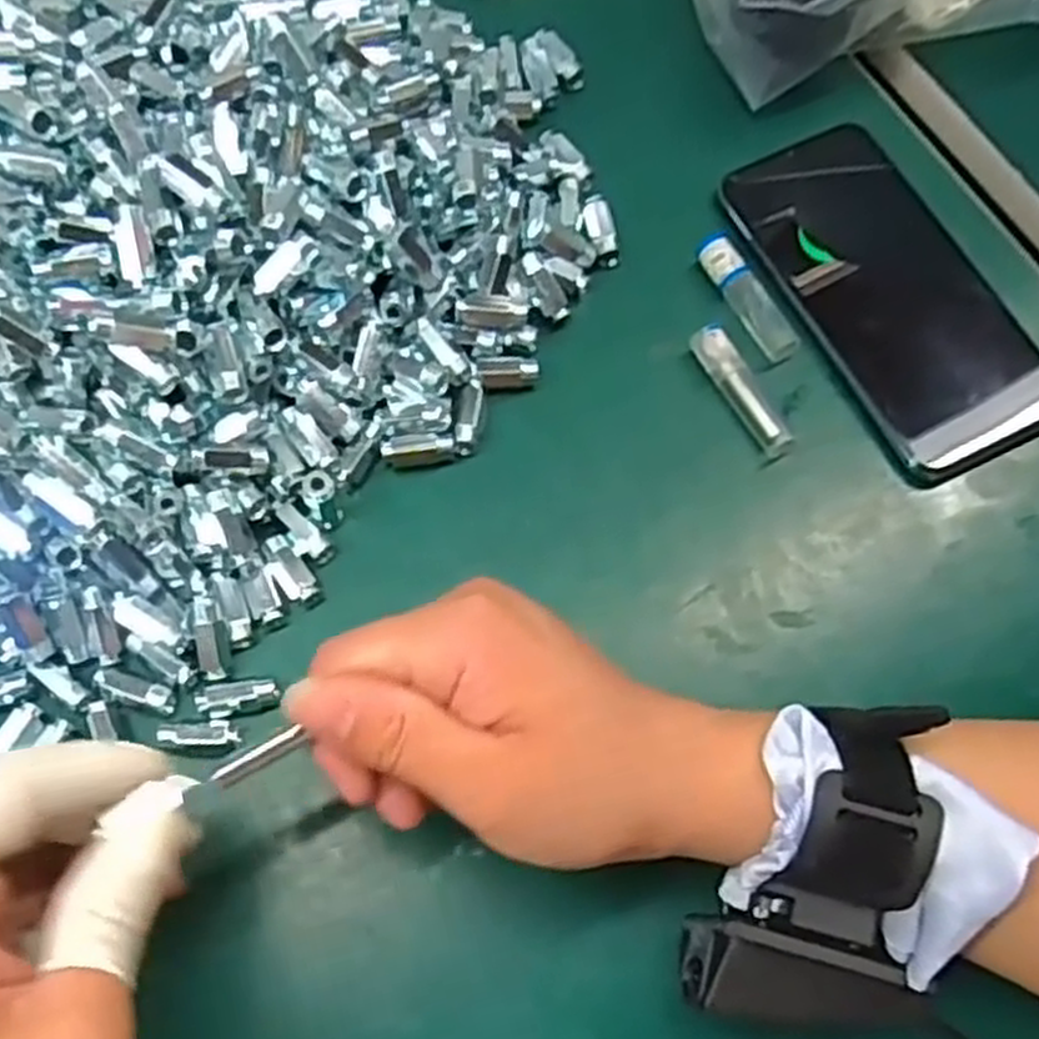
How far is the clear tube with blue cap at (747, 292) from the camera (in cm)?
39.1
